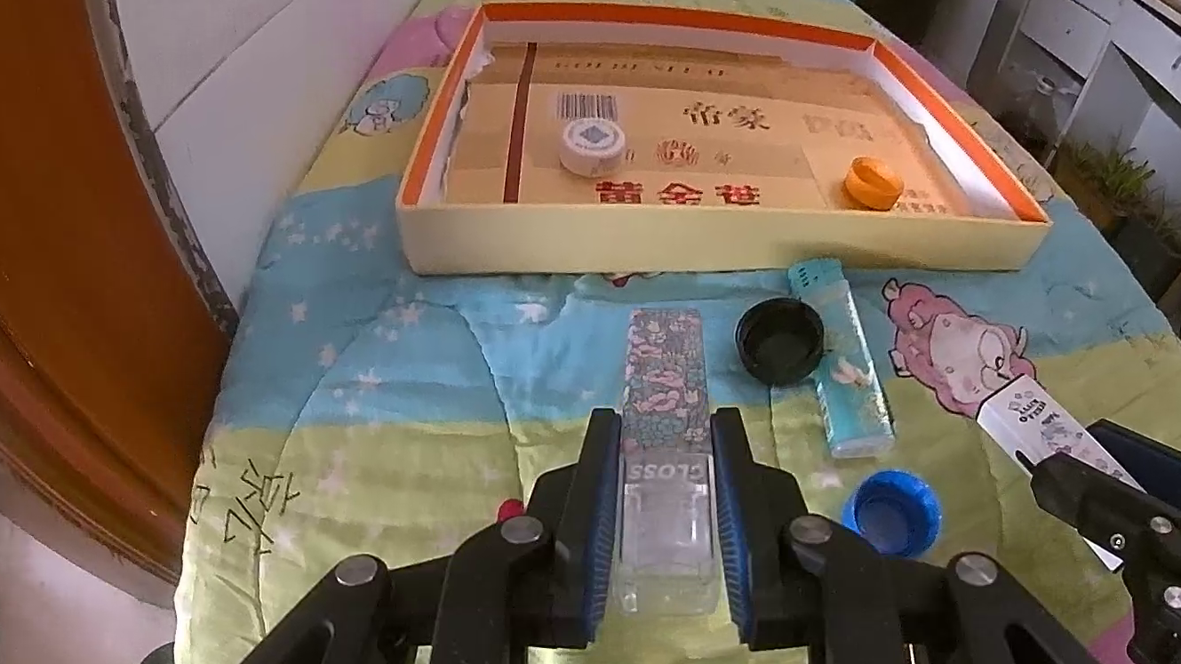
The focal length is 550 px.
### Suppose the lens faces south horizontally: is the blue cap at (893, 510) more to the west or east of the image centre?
west

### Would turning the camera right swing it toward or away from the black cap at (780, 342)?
toward

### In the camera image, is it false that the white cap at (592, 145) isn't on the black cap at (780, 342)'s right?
no

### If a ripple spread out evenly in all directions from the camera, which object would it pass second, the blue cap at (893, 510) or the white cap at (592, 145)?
the white cap

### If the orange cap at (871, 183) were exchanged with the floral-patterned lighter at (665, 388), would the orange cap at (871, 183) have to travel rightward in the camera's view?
no

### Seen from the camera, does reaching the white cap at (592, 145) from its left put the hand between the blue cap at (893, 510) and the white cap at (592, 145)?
no

